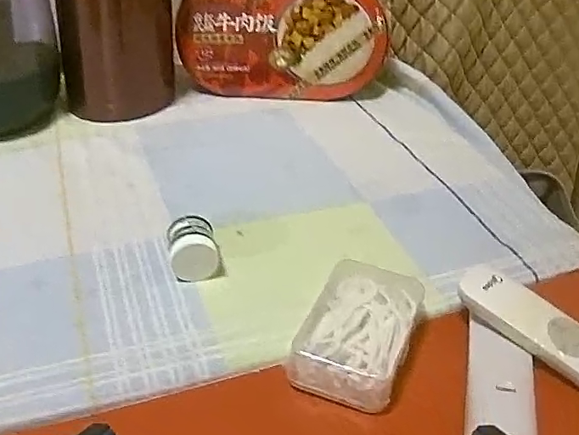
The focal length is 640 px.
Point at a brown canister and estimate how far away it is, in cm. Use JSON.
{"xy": [114, 16], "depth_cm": 52.6}
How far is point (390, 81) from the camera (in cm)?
66.3
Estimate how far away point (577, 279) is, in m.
0.428
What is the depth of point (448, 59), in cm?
73.8
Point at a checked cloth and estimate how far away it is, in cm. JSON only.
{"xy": [57, 284], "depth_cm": 39.9}
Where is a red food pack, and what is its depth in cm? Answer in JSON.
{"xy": [282, 33], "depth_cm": 59.5}
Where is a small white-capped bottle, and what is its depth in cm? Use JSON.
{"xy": [194, 250], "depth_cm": 39.7}
